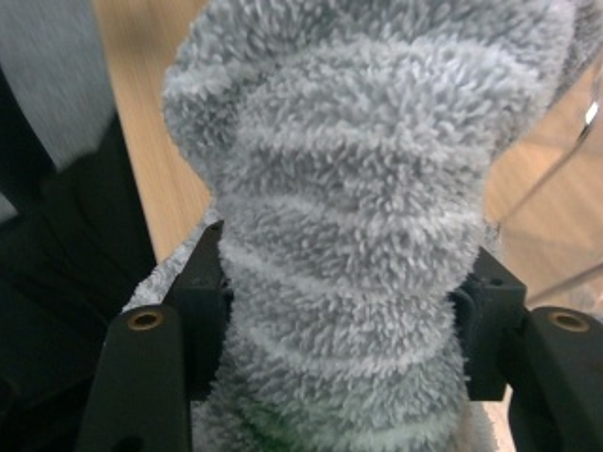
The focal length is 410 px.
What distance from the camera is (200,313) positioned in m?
0.072

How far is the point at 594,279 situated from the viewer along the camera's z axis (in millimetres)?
186

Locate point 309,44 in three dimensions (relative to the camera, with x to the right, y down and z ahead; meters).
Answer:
(0.001, -0.028, 0.064)

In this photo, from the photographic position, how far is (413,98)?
0.059 metres

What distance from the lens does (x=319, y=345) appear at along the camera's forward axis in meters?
0.066

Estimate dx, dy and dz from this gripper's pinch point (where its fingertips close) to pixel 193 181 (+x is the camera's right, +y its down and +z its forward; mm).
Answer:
(-63, -29, 99)

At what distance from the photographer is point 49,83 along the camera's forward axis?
1.044 m

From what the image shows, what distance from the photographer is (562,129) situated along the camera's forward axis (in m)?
0.218

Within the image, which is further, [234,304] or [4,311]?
[4,311]

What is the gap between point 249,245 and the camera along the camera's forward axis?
0.241ft

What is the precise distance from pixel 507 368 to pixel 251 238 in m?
0.050

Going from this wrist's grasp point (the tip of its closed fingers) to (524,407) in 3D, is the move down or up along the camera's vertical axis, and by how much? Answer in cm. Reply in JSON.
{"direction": "down", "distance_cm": 2.3}

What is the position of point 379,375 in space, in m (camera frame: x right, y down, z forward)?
(0.012, 0.024, 0.065)

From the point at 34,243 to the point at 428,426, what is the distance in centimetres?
31.2

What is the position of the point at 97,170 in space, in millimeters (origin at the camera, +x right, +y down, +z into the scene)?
(-161, -44, 317)

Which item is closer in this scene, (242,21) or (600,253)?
(242,21)

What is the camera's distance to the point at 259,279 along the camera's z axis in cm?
7.1

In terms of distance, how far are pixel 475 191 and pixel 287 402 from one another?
0.047 meters

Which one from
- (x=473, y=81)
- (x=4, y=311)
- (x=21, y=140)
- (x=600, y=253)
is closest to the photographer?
(x=473, y=81)

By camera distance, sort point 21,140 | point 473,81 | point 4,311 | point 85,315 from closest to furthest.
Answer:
point 473,81, point 4,311, point 85,315, point 21,140

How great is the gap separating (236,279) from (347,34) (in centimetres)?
4.5

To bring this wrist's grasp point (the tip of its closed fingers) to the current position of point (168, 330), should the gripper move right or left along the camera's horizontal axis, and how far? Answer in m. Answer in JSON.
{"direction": "left", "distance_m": 0.028}

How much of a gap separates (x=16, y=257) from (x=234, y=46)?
0.301 metres

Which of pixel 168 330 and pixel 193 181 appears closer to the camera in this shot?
pixel 168 330

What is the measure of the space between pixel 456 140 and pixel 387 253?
2.0 centimetres

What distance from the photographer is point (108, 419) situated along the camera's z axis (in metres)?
0.048

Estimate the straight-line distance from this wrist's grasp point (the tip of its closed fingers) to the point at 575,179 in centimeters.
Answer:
16.3
